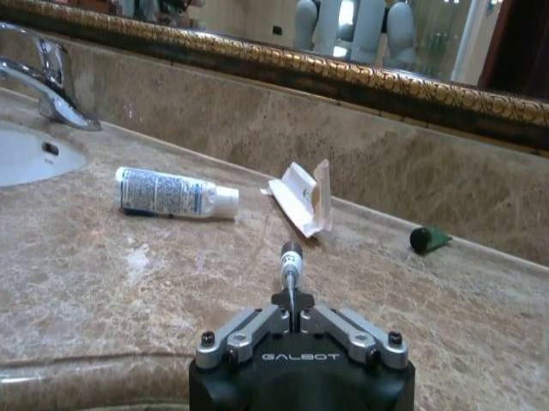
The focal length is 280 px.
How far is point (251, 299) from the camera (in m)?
0.24
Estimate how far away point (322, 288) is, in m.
0.28
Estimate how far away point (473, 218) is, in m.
0.45
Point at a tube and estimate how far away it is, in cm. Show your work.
Position in the image: (171, 193)
Endpoints: (116, 188), (239, 201)
Size in the image = √((239 − 116)² + (201 − 188)²) = 124 px
True size ≈ 13.8 cm
Distance from the camera = focal length × true size / size in the image = 280 × 13.8 / 124 = 31.2 cm
